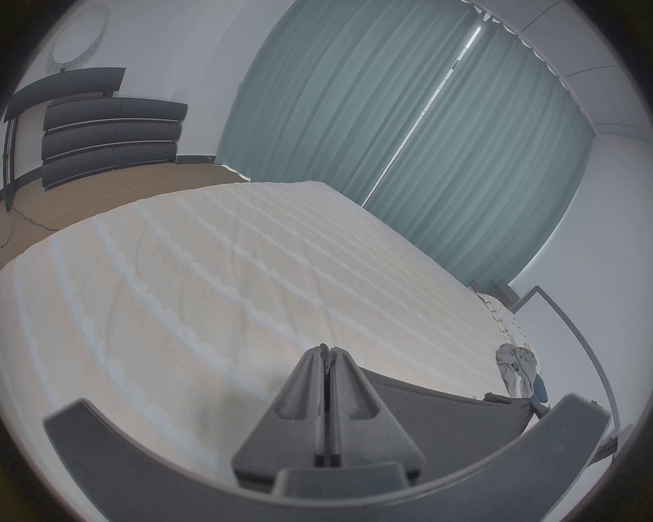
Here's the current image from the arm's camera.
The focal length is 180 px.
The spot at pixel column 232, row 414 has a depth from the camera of 11.2 cm.
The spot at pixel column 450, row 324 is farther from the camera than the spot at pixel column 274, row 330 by 26.7 cm.
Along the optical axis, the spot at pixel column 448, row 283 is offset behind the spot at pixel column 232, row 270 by 62.7 cm.
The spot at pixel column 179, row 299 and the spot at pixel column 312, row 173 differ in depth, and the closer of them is the spot at pixel column 179, row 299.
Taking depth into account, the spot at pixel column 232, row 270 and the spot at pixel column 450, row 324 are 60.8 cm apart.
